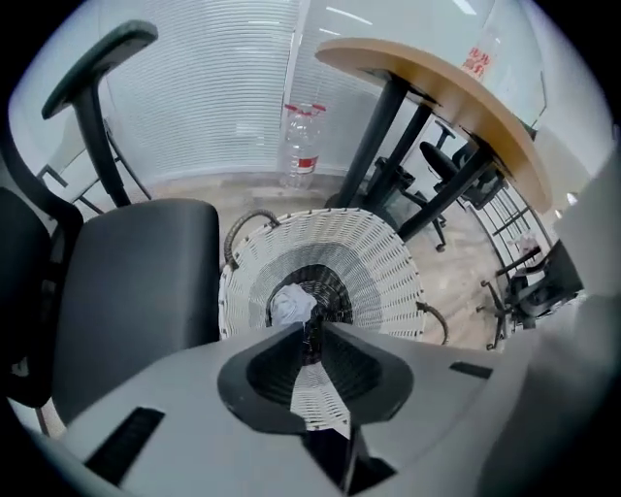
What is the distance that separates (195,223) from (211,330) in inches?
6.26

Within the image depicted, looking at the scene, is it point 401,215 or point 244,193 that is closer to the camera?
point 244,193

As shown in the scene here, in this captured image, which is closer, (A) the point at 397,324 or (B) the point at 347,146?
(A) the point at 397,324

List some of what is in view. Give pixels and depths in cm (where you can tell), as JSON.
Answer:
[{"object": "basket", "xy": [377, 261], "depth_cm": 38.8}, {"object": "garment", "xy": [290, 306]}]

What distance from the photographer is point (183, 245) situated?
0.562ft

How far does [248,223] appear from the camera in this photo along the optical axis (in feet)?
2.47

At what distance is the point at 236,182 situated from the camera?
0.89 meters

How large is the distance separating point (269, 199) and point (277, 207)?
84 millimetres

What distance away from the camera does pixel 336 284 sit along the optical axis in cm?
54.7

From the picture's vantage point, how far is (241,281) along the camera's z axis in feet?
0.83

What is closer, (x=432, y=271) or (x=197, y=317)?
(x=197, y=317)

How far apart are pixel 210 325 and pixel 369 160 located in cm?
69.7

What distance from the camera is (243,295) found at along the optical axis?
0.26 meters

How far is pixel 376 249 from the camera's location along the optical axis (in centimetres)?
38.5

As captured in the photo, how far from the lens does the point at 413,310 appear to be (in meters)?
0.27

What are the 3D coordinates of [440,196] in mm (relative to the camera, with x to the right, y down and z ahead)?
(548, -232, 485)

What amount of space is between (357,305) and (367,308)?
48 mm

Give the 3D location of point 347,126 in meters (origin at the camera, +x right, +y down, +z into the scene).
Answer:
(0.251, -0.853, 0.813)
